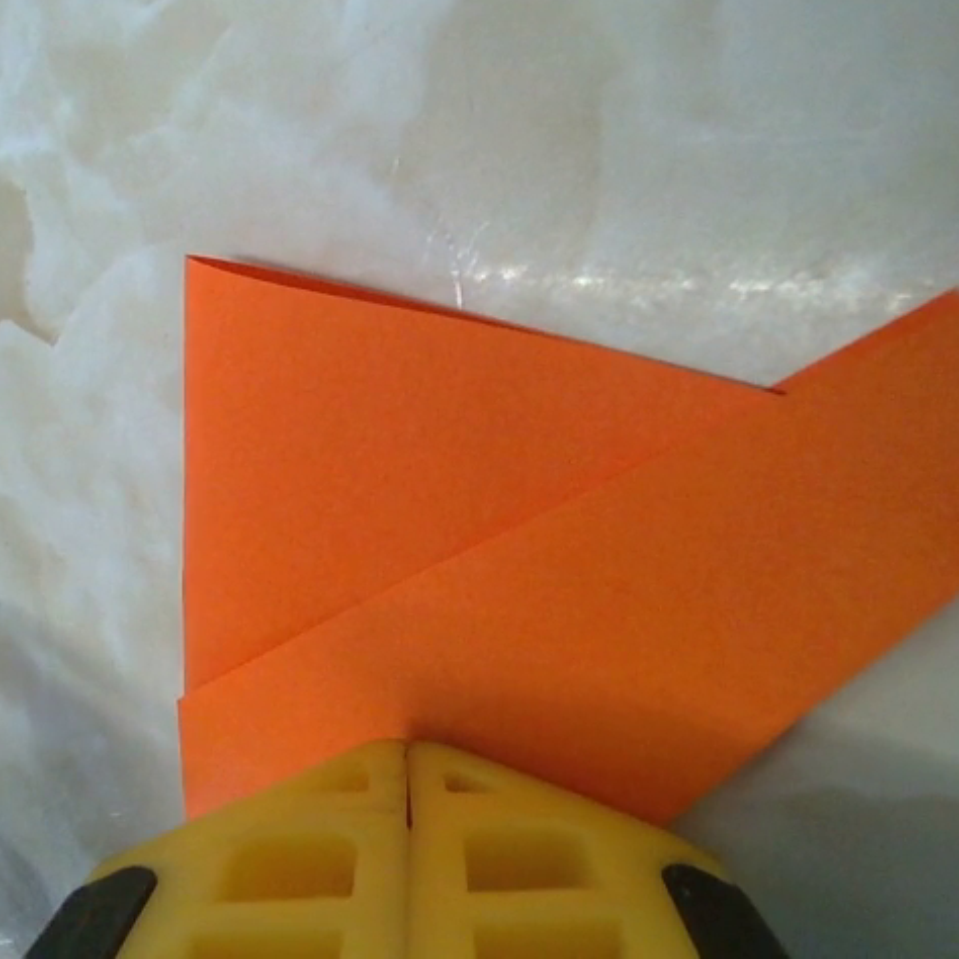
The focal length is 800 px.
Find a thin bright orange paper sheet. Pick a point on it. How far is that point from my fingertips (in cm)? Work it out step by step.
Where the fingertips would meet: pixel (406, 782), depth ≈ 9.3 cm
Thin bright orange paper sheet: pixel (587, 565), depth ≈ 7.1 cm
Ahead = object depth - fingertip depth = 7.1 - 9.3 = -2.2 cm
Right of the fingertips ≈ 1.6 cm
Down from the fingertips ≈ -2.8 cm
Distance = √(ahead² + right² + down²) = √((-2.2)² + 1.6² + (-2.8)²) = 3.9 cm
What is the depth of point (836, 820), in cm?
6.4
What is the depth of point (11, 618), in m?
0.163
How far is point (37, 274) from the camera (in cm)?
12.7
